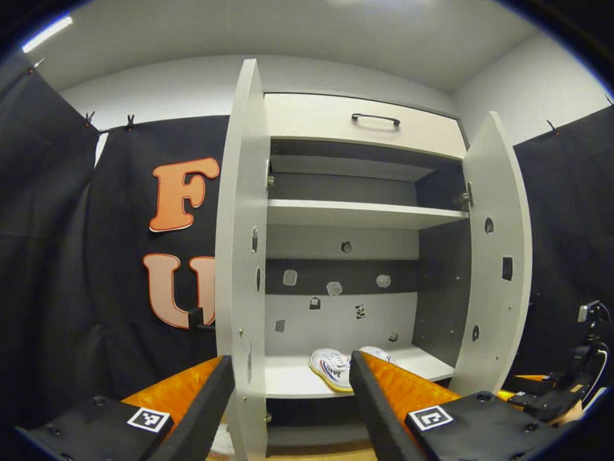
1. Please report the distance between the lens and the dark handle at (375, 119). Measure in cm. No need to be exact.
Depth: 52 centimetres.
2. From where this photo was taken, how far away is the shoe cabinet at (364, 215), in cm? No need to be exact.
The depth is 58 centimetres.
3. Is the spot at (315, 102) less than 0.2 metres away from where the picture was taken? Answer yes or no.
no
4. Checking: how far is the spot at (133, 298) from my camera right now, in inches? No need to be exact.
Roughly 28 inches from the viewpoint.
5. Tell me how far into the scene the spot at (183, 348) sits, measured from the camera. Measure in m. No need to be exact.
It's about 0.72 metres away.
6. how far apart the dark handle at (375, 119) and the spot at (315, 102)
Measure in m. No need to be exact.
Around 0.15 metres, point to point.
